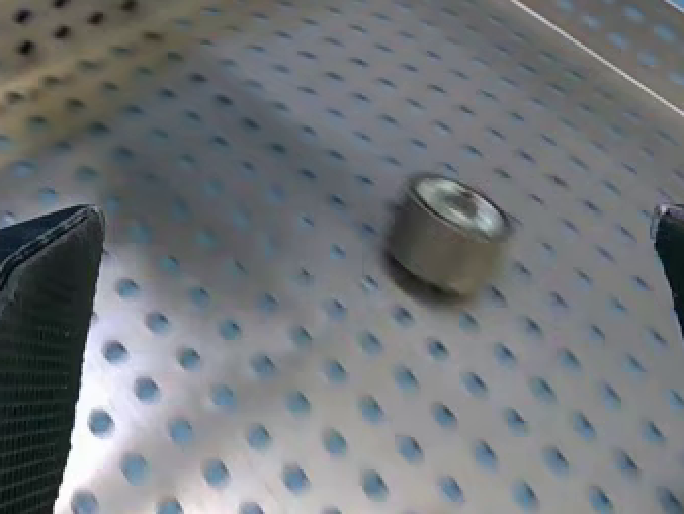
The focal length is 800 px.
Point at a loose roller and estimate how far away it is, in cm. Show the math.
Position in the image: (444, 231)
Opposite edges: (395, 211), (498, 263)
Size in pixels = √((498 − 395)² + (263 − 211)²) = 115 px
Physical size ≈ 3.6 cm
Depth = focal length × physical size ÷ size in pixels = 800 × 3.6 ÷ 115 = 25.0 cm
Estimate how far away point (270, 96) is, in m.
0.313
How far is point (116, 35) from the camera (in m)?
0.311
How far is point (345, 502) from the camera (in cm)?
21.3
